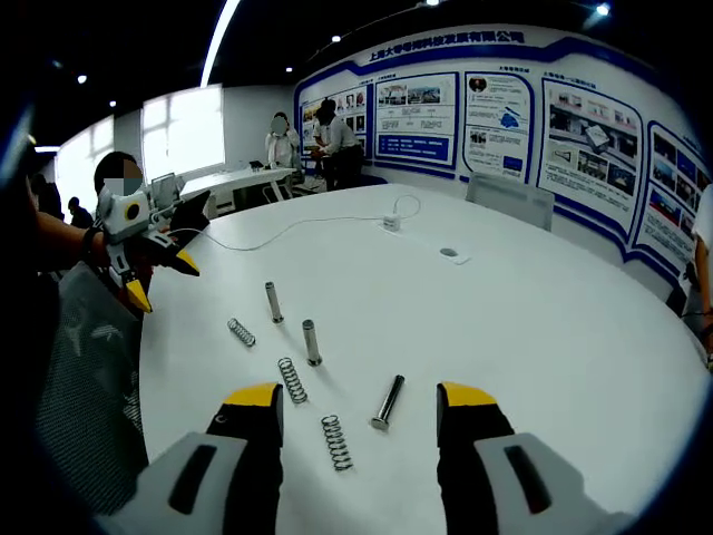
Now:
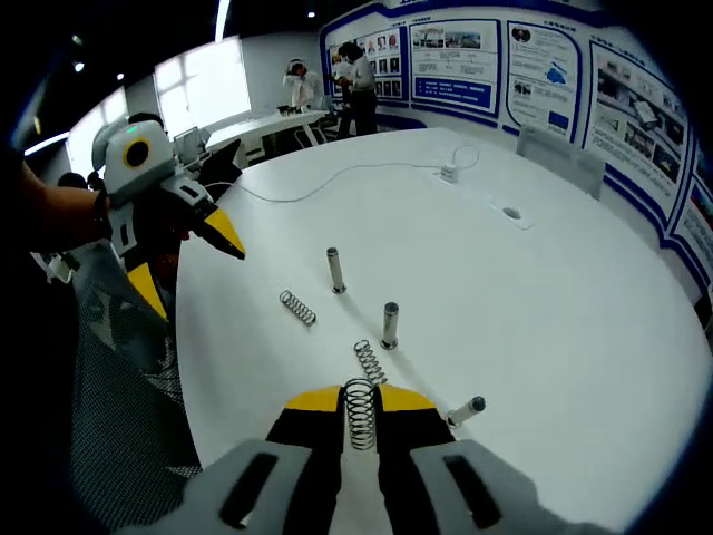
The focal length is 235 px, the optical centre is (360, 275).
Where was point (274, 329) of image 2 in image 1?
[221, 349]
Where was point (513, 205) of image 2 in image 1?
[450, 245]
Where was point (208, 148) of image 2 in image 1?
[182, 196]
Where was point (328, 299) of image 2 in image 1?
[269, 328]
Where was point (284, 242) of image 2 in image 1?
[237, 282]
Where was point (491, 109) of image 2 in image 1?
[449, 162]
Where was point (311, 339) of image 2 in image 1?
[250, 357]
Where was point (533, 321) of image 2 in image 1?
[460, 340]
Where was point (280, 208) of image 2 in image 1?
[237, 255]
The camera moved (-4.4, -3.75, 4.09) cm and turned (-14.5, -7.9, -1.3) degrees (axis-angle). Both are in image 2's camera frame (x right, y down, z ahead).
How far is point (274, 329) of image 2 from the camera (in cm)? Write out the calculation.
Match in image 1: (221, 349)
Lens distortion: too large to triangulate
Estimated depth ~ 24.2 cm
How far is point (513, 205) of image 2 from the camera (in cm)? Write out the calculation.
Match in image 1: (450, 245)
Lens distortion: too large to triangulate
Estimated depth ~ 41.1 cm
